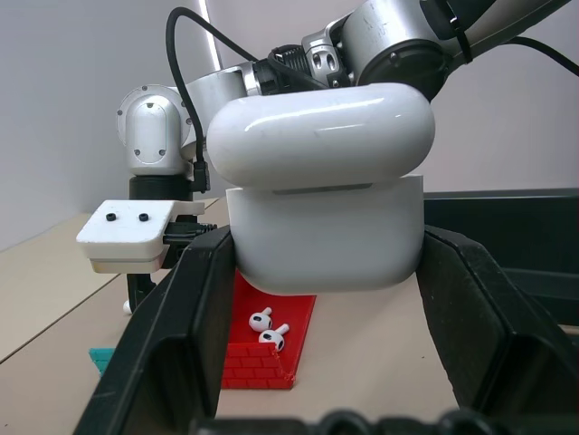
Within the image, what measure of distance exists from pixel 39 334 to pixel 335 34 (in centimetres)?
38.7

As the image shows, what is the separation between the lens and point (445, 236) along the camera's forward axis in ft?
0.283

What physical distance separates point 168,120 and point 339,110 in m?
0.219

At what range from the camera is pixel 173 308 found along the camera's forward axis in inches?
2.50

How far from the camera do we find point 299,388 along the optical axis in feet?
0.721

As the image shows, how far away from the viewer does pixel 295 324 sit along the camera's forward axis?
0.929 ft

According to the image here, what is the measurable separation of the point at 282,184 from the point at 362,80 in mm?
208

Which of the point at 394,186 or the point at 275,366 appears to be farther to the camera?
the point at 275,366

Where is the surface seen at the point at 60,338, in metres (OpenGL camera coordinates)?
(-0.215, -0.113, -0.332)

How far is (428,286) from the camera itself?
89 mm

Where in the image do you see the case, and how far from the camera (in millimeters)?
(321, 182), 79 millimeters

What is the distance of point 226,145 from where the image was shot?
0.248 ft

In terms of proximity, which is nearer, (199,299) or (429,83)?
(199,299)

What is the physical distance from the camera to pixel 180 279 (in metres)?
0.070

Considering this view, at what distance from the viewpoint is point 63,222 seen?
0.785m

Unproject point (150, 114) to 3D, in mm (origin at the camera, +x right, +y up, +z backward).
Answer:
(-101, 76, -258)

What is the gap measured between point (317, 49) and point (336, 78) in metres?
0.025

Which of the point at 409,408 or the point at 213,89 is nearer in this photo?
the point at 409,408
